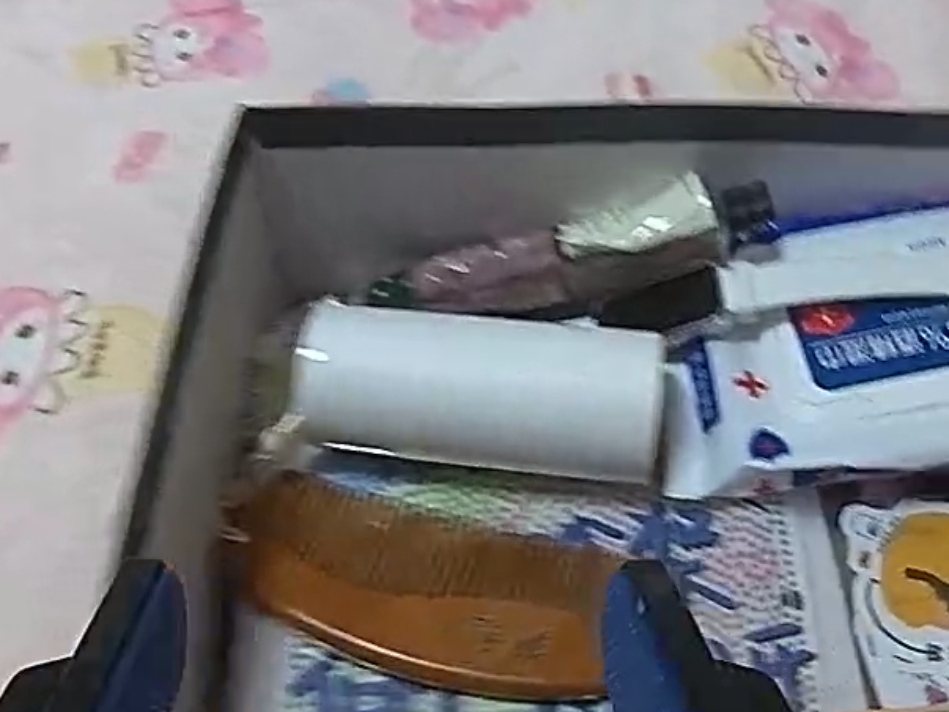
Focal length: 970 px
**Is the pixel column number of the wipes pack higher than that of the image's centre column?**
yes

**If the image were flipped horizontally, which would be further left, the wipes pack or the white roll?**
the wipes pack

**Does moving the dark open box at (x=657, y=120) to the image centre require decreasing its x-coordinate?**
yes

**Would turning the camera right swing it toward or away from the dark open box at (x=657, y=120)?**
toward

